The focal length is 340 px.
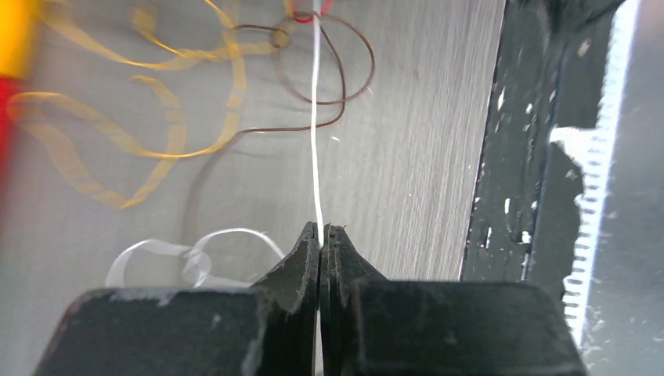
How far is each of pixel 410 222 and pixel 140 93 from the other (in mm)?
236

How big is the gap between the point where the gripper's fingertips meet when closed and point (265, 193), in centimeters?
13.0

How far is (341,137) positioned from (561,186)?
206mm

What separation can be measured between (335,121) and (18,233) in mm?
249

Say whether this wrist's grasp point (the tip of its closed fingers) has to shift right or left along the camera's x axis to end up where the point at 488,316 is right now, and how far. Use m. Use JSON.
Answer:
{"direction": "right", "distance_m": 0.018}

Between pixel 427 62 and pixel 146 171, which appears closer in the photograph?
pixel 146 171

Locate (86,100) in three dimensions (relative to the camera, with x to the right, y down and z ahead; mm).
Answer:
(-182, -65, 249)

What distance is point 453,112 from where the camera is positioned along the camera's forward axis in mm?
290

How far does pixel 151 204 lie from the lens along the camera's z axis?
25.7cm

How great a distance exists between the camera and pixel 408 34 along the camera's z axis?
284 millimetres

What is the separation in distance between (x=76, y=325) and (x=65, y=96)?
28.7 centimetres

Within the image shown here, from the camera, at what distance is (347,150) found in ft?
0.912

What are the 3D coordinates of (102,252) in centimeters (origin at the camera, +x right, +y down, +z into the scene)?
(-17.2, 4.8, 25.2)

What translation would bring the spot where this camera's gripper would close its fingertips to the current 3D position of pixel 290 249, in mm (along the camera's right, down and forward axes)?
(-31, 31, 123)

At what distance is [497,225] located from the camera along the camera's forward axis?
29.8 centimetres

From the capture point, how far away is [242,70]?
0.265m

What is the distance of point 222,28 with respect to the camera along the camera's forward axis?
26.2 cm

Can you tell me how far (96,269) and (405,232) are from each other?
9.57 inches

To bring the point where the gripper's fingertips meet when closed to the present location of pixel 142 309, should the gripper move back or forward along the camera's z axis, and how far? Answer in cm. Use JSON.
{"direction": "back", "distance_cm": 11.7}

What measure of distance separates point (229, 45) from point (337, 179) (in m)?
0.135

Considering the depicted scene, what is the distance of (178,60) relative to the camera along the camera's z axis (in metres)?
0.258

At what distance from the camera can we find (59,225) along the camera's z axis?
24.8 cm

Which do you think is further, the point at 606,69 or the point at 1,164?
the point at 606,69

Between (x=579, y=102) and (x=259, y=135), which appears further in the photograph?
(x=579, y=102)

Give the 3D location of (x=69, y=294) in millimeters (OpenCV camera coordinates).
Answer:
(-196, 79, 250)
